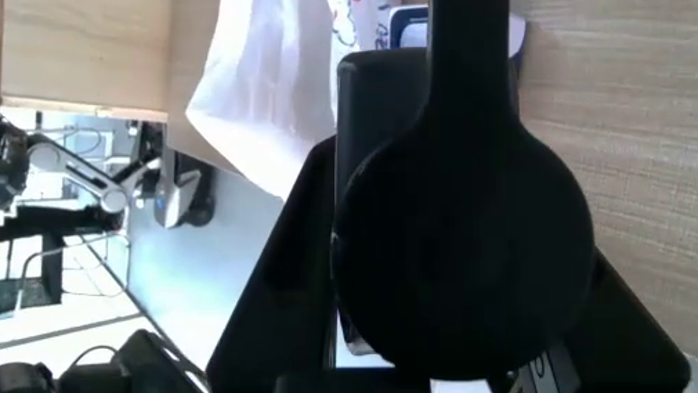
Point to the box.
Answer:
(380, 108)

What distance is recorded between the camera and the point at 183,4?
803 mm

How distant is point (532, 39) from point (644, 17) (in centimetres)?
7.7

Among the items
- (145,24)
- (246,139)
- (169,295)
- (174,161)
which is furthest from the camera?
(169,295)

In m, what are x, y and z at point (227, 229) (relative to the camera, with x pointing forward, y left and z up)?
(2.310, 0.608, -0.163)

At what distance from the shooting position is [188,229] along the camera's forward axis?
263.3 centimetres

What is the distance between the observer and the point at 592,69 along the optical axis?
30.9 cm

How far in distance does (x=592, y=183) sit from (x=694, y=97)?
8.1 cm

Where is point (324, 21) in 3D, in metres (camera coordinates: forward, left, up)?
(0.500, 0.027, 0.196)

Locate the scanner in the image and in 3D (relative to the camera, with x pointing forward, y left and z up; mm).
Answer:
(408, 25), at (348, -47, 135)

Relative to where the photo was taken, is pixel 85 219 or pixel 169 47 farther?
pixel 85 219

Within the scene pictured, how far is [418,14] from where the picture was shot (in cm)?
34.2

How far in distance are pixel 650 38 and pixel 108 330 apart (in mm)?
3422

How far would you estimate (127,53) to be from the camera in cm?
80.4

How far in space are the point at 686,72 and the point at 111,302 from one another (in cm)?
362.0

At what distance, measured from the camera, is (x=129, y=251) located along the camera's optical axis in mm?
3379

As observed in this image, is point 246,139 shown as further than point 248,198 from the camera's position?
No

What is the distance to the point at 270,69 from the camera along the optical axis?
54.6 cm

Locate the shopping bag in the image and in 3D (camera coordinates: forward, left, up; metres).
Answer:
(289,53), at (0.536, 0.070, 0.171)

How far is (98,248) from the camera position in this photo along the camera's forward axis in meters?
3.565
